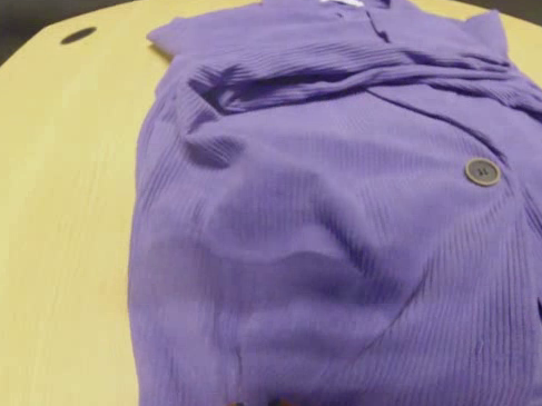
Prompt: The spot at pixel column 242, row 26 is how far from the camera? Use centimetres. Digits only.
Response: 30.1

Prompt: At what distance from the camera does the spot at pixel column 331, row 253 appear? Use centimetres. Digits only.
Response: 16.0

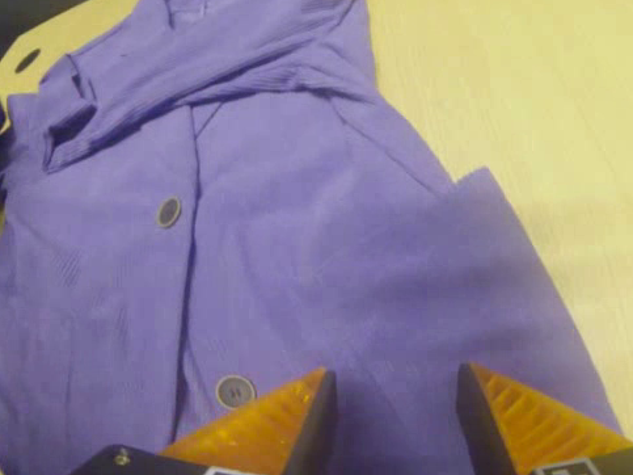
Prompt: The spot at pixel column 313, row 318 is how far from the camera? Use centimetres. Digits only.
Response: 18.0

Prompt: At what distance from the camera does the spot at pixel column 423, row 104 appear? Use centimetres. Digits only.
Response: 22.7

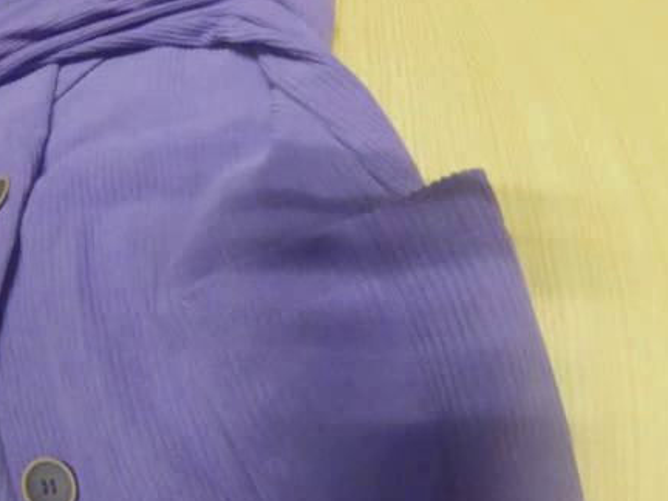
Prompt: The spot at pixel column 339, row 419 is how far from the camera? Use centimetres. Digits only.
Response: 11.8

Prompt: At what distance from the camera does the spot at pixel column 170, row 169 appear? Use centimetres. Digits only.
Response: 16.2

